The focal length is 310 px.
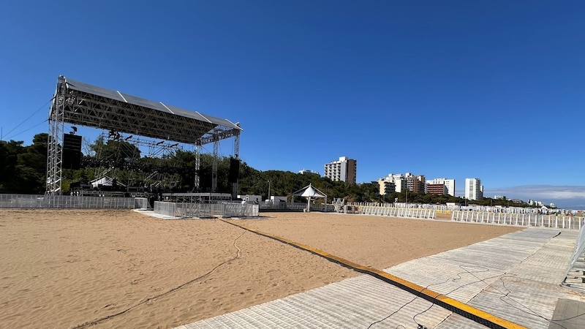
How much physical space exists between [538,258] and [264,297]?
8.45 m

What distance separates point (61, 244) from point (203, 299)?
7190mm

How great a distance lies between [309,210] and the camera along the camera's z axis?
38625 millimetres

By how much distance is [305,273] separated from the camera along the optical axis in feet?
21.6

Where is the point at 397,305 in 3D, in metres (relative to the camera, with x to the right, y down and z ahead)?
(1.54, 2.08, 4.49)

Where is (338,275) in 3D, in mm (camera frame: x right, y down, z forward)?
(968, 2325, 6367)

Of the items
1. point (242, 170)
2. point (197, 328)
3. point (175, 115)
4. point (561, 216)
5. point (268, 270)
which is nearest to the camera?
point (197, 328)

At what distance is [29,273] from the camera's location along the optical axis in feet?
19.7

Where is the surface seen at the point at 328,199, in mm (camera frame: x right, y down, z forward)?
(8177, 8012, 69000)

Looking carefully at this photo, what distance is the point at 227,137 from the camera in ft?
131

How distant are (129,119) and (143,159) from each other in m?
19.7

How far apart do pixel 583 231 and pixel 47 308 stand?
1163cm

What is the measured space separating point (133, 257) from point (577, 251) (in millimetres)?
9799

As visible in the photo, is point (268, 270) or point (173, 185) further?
point (173, 185)

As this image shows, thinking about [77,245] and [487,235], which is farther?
[487,235]

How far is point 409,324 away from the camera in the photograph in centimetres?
386

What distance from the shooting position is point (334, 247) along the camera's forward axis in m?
10.3

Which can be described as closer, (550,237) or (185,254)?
(185,254)

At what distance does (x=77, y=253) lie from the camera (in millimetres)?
8055

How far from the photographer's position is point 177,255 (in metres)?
8.21

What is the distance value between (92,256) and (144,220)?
1068 centimetres

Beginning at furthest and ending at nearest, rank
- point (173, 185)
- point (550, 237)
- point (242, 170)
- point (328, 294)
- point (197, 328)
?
point (242, 170), point (173, 185), point (550, 237), point (328, 294), point (197, 328)

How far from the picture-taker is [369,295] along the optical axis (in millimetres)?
4984
